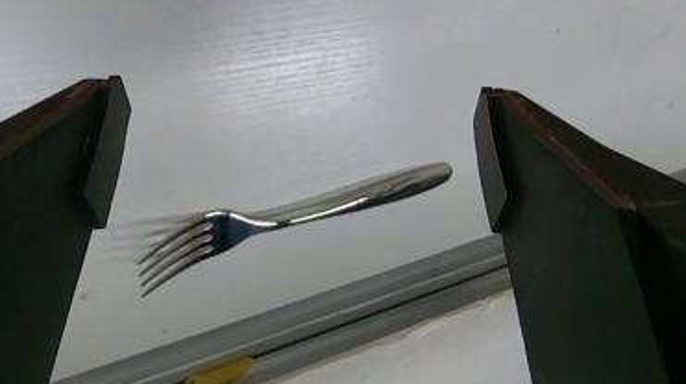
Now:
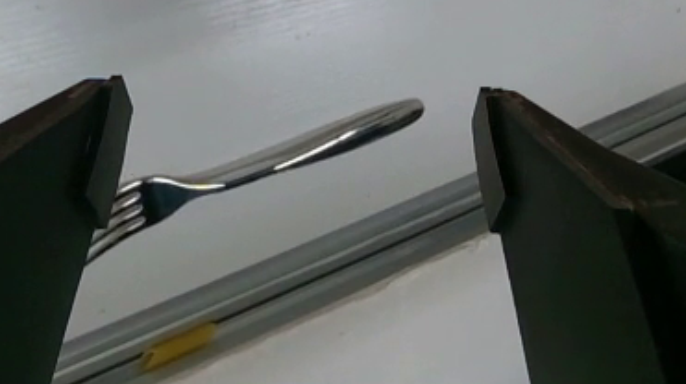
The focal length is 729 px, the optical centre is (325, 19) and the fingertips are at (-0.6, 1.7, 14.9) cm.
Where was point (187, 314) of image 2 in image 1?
[230, 346]
